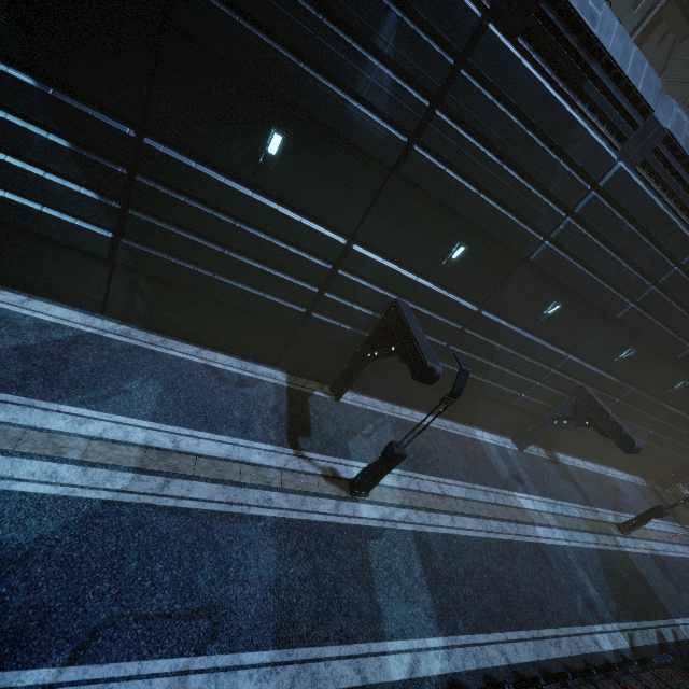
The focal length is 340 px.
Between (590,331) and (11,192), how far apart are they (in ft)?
68.0

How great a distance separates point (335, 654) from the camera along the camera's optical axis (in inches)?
308

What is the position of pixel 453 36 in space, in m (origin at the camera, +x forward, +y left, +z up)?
(7.91, -2.51, 7.08)

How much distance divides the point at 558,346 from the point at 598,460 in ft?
44.8

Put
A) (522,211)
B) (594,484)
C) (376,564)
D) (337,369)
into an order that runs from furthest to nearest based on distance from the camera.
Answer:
(594,484)
(337,369)
(522,211)
(376,564)

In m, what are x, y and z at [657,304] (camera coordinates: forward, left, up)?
(14.59, -13.24, 1.71)

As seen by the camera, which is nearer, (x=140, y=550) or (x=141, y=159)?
(x=140, y=550)

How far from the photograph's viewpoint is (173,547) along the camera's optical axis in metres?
7.70

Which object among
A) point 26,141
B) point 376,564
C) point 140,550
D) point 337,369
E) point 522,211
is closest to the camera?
point 140,550

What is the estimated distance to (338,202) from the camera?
33.2 ft

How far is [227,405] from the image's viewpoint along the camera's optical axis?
11.3 m

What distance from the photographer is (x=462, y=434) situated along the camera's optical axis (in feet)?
57.9

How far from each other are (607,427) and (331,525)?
14.0m

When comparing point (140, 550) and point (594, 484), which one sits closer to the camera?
point (140, 550)

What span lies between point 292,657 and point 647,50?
3395 centimetres

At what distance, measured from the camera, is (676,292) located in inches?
563

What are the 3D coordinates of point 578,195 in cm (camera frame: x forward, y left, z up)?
(1088, -740, 471)

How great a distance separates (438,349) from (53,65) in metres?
13.8

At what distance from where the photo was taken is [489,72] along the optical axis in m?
8.46

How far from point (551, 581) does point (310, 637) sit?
10.5 m

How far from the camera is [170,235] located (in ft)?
32.1

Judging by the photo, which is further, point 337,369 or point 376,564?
point 337,369

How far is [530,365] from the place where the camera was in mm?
15914
